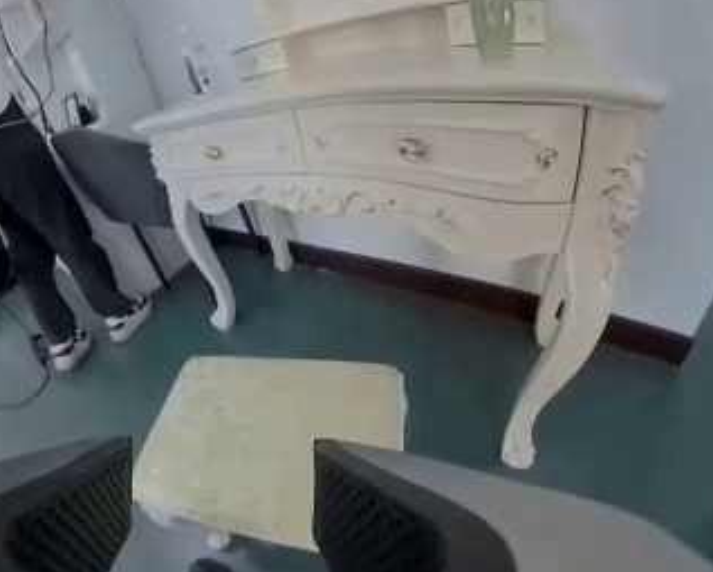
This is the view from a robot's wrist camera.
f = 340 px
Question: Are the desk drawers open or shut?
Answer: They are shut.

Question: The point at column 117, row 411 vs the stool located at column 272, row 436: is the first one nearer the camera? (yes/no)
Answer: no

Question: what's the real distance the point at column 467, row 75 to the stool located at column 272, row 436
Measure in cm. Reply in plain English.
Answer: Estimated: 51.2 cm.

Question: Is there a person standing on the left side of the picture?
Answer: Yes, a person's legs in dark trousers can be seen on the left.

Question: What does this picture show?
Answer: A gripper points toward a cream stool in front of an ornate cream dressing table on a green floor, with a person standing at the left.

